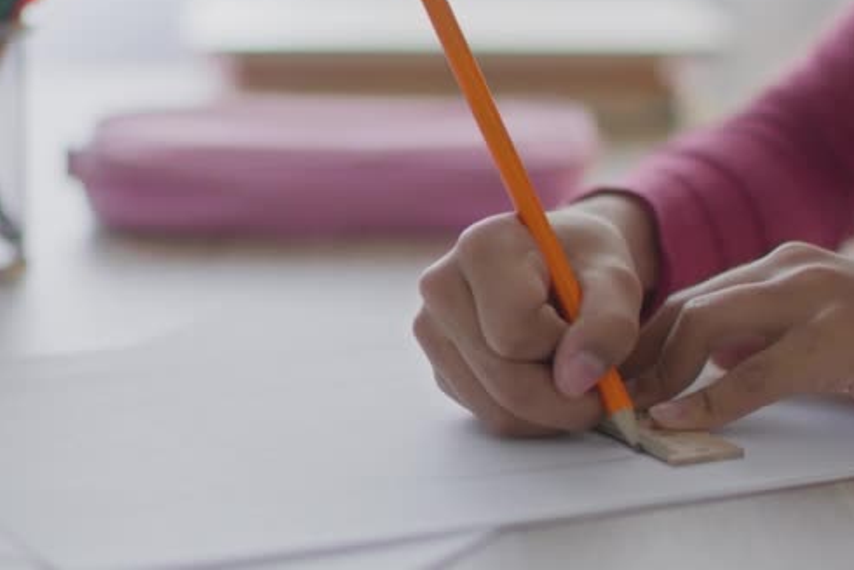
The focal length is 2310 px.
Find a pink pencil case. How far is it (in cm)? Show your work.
Pixel: (321, 164)
Edges: (75, 175), (593, 154)
Size in pixels = √((593 − 75)² + (175 − 154)²) = 518 px
Actual size ≈ 20.5 cm
Depth = focal length × actual size / size in pixels = 2310 × 20.5 / 518 = 91.4 cm
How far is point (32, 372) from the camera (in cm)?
71.3
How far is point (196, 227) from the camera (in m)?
0.911
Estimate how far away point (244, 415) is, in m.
0.668
